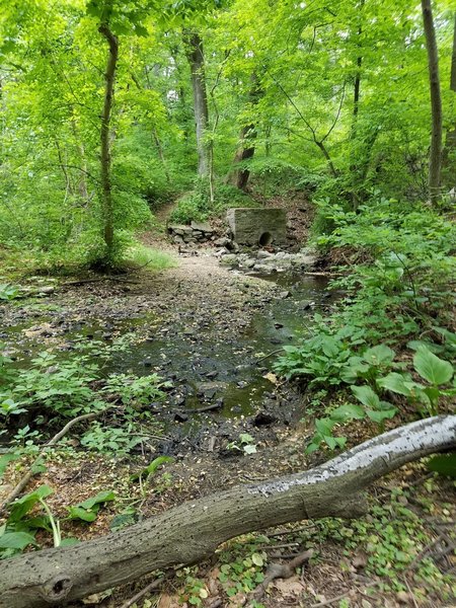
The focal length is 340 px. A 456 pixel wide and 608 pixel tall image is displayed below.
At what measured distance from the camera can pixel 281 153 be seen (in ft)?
39.9

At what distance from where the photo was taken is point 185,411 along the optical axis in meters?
3.23

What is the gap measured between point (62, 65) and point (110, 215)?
2.78m

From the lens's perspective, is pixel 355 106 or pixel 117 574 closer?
pixel 117 574

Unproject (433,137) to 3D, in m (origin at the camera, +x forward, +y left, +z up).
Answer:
(4.66, -2.81, 2.28)

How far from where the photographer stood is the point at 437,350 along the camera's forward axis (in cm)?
262

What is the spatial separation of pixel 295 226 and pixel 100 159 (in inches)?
375

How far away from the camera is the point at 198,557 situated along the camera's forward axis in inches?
54.5

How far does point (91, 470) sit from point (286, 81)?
9.40 m

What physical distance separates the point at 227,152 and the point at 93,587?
18949 mm

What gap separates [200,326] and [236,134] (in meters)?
12.8

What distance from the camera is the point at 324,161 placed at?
9164 millimetres

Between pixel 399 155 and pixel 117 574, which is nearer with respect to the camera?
pixel 117 574

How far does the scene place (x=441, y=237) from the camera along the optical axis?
128 inches

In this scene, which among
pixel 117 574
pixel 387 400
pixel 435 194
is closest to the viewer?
pixel 117 574

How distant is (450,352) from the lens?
264 cm

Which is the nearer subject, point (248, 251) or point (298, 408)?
point (298, 408)

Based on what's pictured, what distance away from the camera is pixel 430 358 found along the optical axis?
2.04 metres

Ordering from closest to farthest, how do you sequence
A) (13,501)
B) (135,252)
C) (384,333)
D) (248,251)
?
(13,501), (384,333), (135,252), (248,251)

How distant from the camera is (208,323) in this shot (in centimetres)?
565

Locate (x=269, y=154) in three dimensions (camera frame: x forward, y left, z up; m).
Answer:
(13.88, -1.67, 6.09)

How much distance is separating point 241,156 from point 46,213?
9.78 meters

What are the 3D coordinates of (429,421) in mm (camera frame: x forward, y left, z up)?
(1893, -1117, -650)
